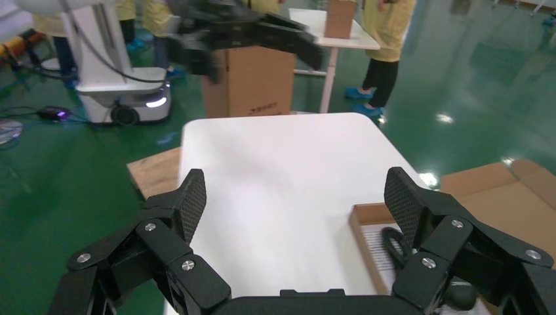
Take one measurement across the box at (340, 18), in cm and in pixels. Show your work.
Actual size ≈ 17.5 cm
Opposite edges: (327, 16), (352, 20)
Apparent size = √((352 - 327)² + (20 - 16)²) = 25 px
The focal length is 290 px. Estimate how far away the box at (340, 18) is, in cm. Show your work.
Distance from the camera = focal length · actual size / apparent size = 290 · 17.5 / 25 = 203.0 cm
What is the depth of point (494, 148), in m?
2.187
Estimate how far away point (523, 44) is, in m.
3.987
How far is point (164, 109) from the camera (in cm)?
216.5
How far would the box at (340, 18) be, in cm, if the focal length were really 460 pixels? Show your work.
Distance from the camera = focal length · actual size / apparent size = 460 · 17.5 / 25 = 322.0 cm
